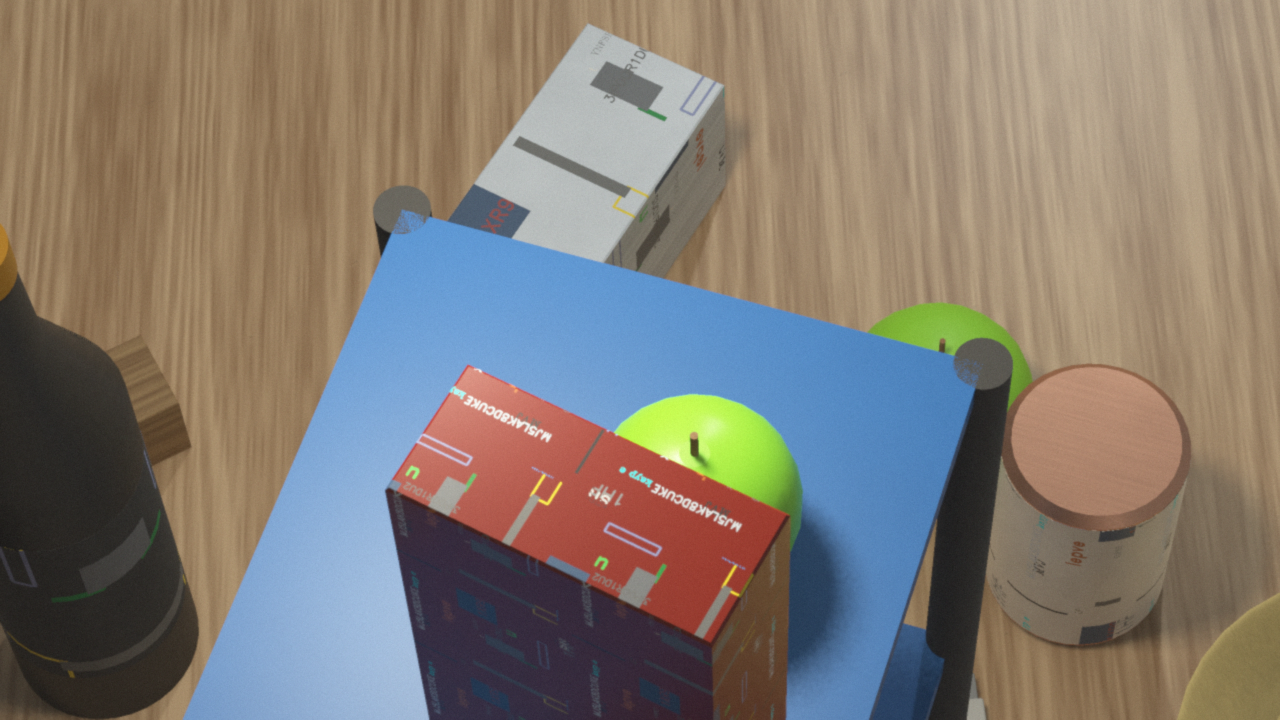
1. What's the camera's distance to the can @ [1086, 503]? Use meters. Use a full sentence.
In camera coordinates, the can @ [1086, 503] has a depth of 1.31 m.
2. Checking: how far is the spot at pixel [608, 398] from my camera right now? Use meters. Use a full sentence.
Measured from the camera, the spot at pixel [608, 398] is 1.03 m away.
3. From the can @ [1086, 503], how far is the spot at pixel [317, 372]? Use meters. Use a full sentence.
Taking depth into account, the can @ [1086, 503] and the spot at pixel [317, 372] are 0.36 m apart.
4. How far back from the lens is the spot at pixel [1006, 510]? Use meters. Use a full sentence.
Relative to the camera, the spot at pixel [1006, 510] sits at a depth of 1.35 m.
5. Estimate depth: the spot at pixel [601, 257]. Use meters. Use a full sentence.
The spot at pixel [601, 257] lies at roughly 1.41 m from the camera.
6. Depth estimate for the spot at pixel [525, 574], please. Use meters. Use a full sentence.
The spot at pixel [525, 574] appears at a camera distance of 0.80 m.
